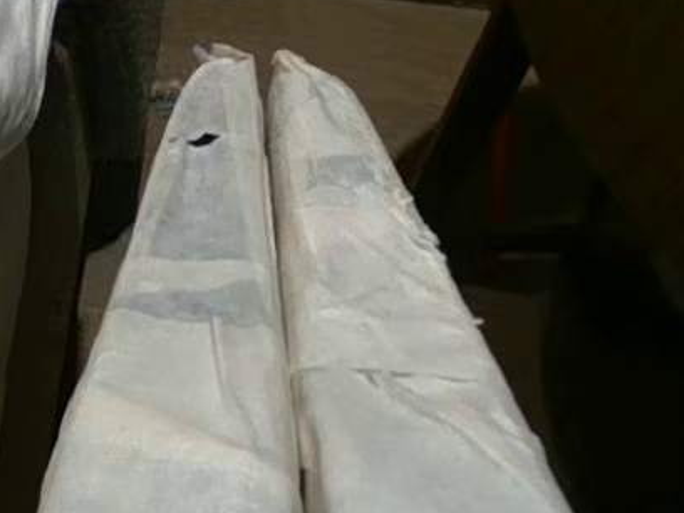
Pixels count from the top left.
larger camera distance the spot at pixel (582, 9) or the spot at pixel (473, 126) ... spot at pixel (473, 126)
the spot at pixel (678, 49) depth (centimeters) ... 31.6
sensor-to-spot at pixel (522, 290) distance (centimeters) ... 82.9
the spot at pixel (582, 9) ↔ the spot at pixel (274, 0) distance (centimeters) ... 56.7
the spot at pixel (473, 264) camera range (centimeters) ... 82.9
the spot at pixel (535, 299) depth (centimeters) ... 82.8
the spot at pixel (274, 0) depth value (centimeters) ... 88.8
